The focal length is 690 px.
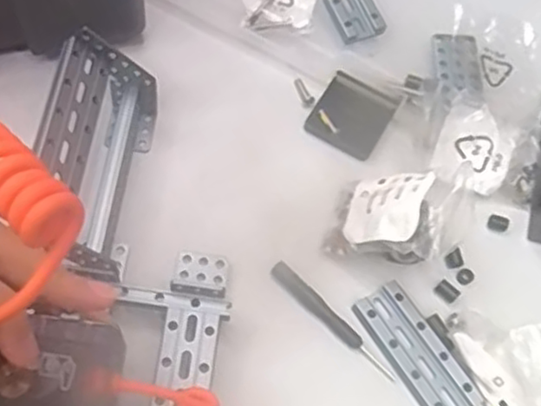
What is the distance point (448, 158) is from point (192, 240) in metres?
0.135

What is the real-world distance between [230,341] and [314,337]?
39 mm

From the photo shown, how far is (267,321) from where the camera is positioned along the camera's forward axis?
1.046 ft

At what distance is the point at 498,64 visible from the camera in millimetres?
390

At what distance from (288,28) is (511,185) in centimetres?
14.4

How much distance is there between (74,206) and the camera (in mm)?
146

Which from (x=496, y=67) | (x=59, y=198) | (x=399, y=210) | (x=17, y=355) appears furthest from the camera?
(x=496, y=67)

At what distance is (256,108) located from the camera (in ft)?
1.218

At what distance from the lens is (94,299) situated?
0.244 metres

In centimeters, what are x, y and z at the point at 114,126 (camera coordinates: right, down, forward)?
(-7.5, -3.7, 32.4)

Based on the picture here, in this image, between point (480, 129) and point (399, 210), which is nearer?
point (399, 210)

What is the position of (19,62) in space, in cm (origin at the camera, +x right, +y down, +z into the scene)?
(-13.7, -7.7, 36.6)

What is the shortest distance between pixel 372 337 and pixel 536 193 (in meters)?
0.117

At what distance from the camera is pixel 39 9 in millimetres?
329

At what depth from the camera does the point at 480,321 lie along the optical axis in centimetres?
33.2

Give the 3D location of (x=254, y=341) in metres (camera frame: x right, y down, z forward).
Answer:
(-0.008, 0.062, 0.313)

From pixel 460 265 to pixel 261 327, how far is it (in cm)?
10.2

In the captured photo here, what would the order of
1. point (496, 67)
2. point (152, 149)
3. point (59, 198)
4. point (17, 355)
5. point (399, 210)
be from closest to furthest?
point (59, 198) < point (17, 355) < point (399, 210) < point (152, 149) < point (496, 67)

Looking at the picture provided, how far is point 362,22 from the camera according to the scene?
1.281 ft

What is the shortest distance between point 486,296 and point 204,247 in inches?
5.34

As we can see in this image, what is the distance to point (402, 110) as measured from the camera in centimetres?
37.4

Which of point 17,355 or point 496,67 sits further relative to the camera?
point 496,67
